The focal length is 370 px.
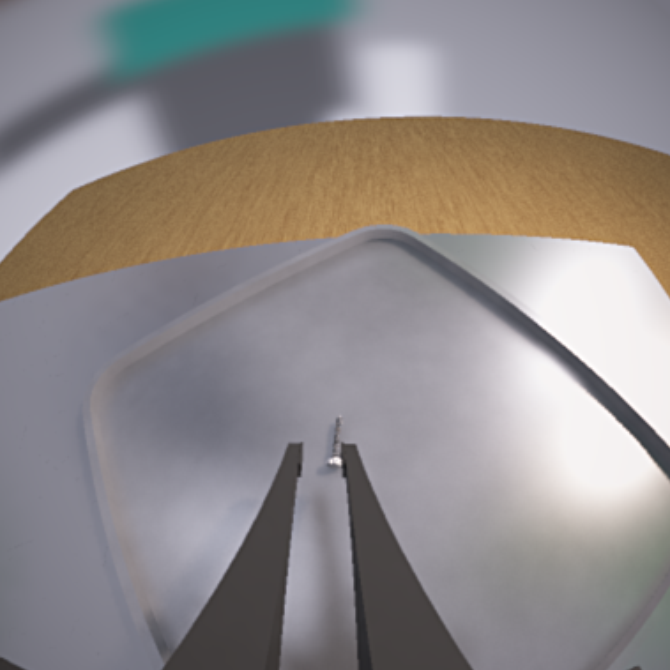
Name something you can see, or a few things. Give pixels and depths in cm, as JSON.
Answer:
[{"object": "tray", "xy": [449, 453], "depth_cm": 16.4}, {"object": "bolt", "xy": [336, 446], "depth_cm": 16.9}]

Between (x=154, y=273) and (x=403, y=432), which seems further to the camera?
(x=154, y=273)

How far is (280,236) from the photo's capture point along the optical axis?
6.946 ft

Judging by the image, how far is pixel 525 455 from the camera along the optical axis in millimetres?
157

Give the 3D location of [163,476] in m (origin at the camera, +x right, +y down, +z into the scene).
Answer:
(-0.092, 0.074, 0.172)

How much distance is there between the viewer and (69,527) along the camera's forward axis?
0.506 ft

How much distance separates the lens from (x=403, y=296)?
9.57 inches

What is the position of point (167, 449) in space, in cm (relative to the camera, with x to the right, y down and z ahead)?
(-9.3, 6.2, 18.3)

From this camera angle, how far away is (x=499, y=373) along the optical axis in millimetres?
192

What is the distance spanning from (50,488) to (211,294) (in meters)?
0.187

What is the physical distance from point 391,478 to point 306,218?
7.291 ft

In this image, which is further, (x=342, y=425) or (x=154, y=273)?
(x=154, y=273)

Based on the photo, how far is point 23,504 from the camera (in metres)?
0.165

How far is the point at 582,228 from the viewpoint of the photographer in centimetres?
191.9

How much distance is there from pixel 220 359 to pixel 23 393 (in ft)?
0.652

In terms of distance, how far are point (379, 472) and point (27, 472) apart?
240 mm

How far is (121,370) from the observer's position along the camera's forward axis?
9.06 inches

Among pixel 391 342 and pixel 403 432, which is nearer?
pixel 403 432
